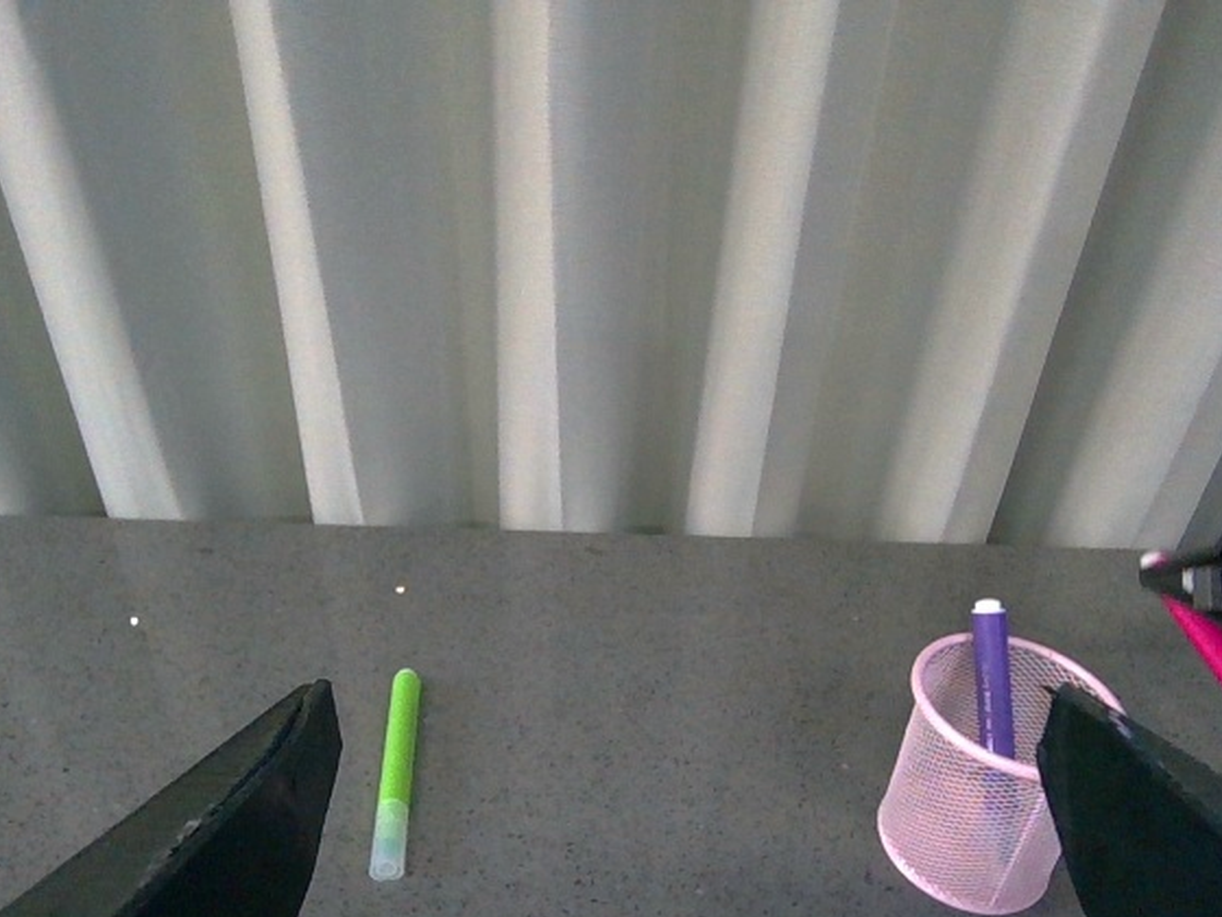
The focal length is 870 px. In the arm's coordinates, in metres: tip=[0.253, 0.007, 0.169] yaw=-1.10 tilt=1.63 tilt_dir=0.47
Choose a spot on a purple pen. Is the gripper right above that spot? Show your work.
Purple pen: pixel (987, 616)
Spot straight below the gripper: below the picture
Error right in the picture ≈ 0.173 m
Error up in the picture ≈ 0.256 m
Picture right, in the arm's axes = (cos(yaw), sin(yaw)) = (cos(-1.10), sin(-1.10)) = (0.454, -0.891)
Picture up, in the arm's axes = (-sin(yaw), cos(yaw)) = (0.891, 0.454)
Move = error right × picture right + error up × picture up = 0.173 × (0.454, -0.891) + 0.256 × (0.891, 0.454) = (0.307, -0.038) m
Goal = tip + move = (0.253, 0.007) + (0.307, -0.038) = (0.560, -0.031) m
Distance to move = √(0.307² + (-0.038)²) = 0.309 m
Lined up (within 0.02 m)? 0.309 ≥ 0.02, so no
